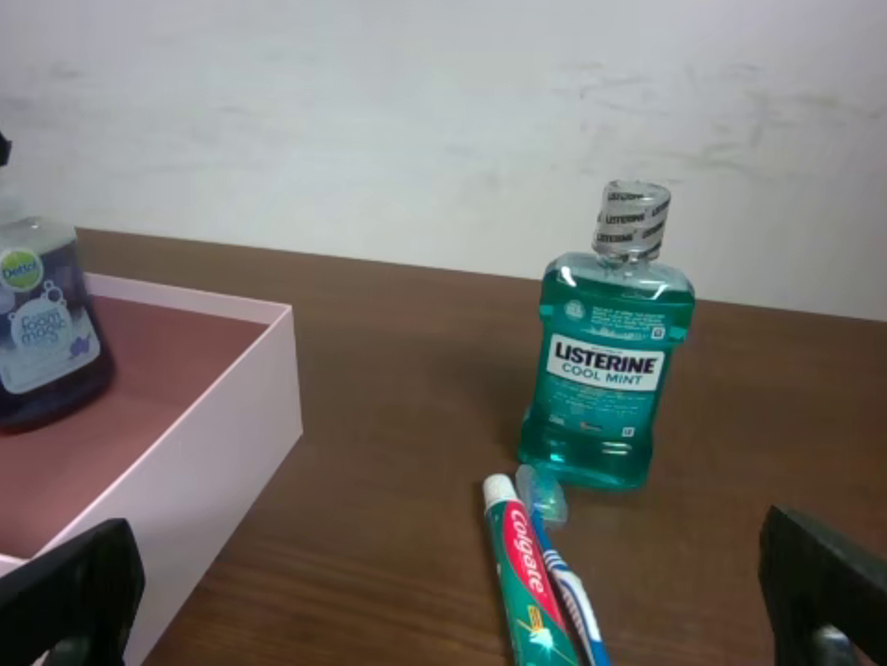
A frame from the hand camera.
How much lateral travel brings the tool tip in line with the toothbrush at pixel (573, 594)? No need to be exact.

About 67 millimeters to the right.

Would the jaws have to travel up or down in the wrist-cam image to be aimed directly at the toothpaste tube?

That's a move down.

State the distance between the gripper fingertips and the teal mouthwash bottle at pixel (619, 298). No need to be exact.

It's 230 millimeters.

Along the gripper's pointing direction, how far is the fingertip plane from the toothbrush at pixel (573, 594)? No need to be exact.

128 millimeters.

State the lateral offset of the toothpaste tube with respect to the gripper tips. No need to be exact.

Something like 43 millimeters to the right.

Along the approach axis only, how far from the fingertips to the toothpaste tube? No need to be exact.

Approximately 108 millimeters.

For alignment with the toothbrush at pixel (573, 594), how much vertical motion in the tool frame does the gripper need? No need to be exact.

Move 153 millimeters down.

